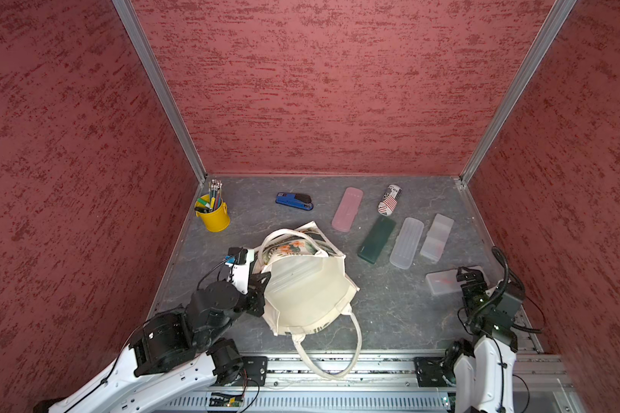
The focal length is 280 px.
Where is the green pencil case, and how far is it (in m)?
(377, 238), 1.033 m
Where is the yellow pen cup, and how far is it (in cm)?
(210, 206), 98.8 cm
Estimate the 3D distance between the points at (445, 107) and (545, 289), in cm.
67.1
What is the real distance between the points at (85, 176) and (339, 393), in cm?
84.4
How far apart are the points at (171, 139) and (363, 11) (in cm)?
78.8
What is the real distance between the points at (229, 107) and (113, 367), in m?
0.83
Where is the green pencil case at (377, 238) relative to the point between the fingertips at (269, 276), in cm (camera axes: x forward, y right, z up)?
36.6, 33.7, 4.3
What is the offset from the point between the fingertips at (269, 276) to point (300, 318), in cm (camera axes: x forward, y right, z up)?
10.6, 6.6, -14.6
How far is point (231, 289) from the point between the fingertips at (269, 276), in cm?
19.3
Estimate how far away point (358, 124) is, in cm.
105.3
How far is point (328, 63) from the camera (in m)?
0.87
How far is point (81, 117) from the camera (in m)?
0.64
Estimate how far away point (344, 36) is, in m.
0.81
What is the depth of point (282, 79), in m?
0.92
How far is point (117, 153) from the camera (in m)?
0.75
